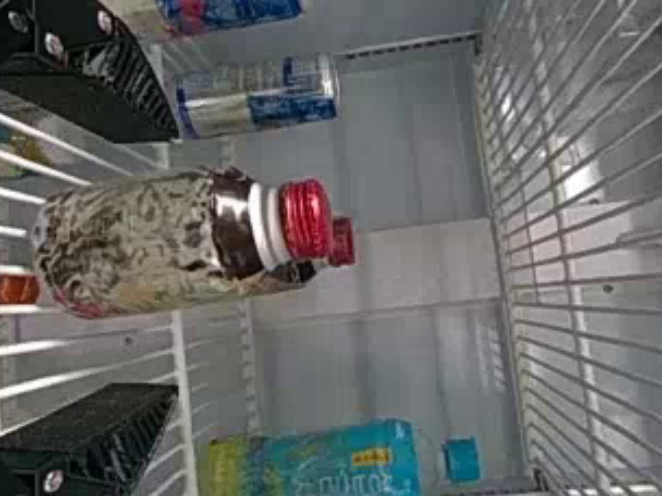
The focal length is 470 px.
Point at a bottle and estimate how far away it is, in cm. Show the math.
Location: (151, 244)
Endpoints: (35, 262), (330, 218)
Size in the image = √((330 - 35)² + (262 - 218)²) = 298 px
Actual size ≈ 13.2 cm
Distance = focal length · actual size / size in the image = 470 · 13.2 / 298 = 20.8 cm
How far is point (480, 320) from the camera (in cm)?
50.4
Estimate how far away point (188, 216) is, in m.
0.201
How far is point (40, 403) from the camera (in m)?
0.513
